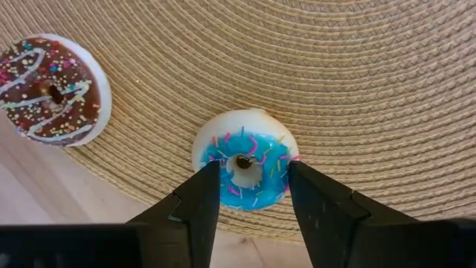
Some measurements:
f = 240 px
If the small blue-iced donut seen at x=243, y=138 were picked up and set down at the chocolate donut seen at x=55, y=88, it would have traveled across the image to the left.
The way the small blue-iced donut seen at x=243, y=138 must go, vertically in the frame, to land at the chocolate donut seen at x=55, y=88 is up.
